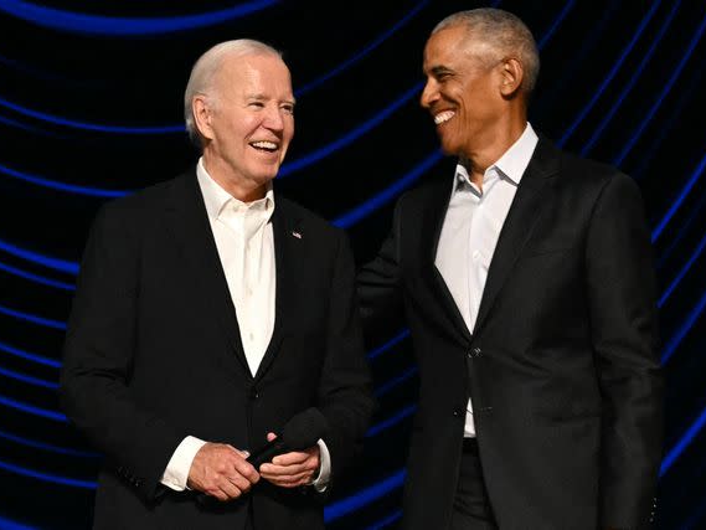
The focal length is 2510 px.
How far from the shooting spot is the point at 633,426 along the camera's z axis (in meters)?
4.87

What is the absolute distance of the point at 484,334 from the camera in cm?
499

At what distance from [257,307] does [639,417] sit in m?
0.78

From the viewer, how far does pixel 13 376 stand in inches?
286

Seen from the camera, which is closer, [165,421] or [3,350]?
[165,421]

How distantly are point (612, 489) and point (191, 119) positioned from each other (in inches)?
47.0

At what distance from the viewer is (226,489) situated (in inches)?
179

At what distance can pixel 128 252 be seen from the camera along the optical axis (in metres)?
4.84

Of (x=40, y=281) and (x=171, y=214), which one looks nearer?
(x=171, y=214)

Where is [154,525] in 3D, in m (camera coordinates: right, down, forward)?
(-0.37, 0.49, 4.70)

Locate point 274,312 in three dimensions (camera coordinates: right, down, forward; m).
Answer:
(-0.15, 0.09, 4.97)

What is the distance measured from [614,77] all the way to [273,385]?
8.50 feet

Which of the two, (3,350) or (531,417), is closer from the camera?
(531,417)

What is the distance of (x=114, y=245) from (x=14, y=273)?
96.9 inches

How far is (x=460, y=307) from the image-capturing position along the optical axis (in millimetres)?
5089

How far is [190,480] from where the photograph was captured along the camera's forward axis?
4.61 metres

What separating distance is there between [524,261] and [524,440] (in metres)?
0.36

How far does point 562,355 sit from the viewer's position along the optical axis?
4990mm

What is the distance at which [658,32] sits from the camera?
7075 millimetres

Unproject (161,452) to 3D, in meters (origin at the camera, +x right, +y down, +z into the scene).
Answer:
(-0.35, 0.34, 4.60)

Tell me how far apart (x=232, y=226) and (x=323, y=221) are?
0.37 m
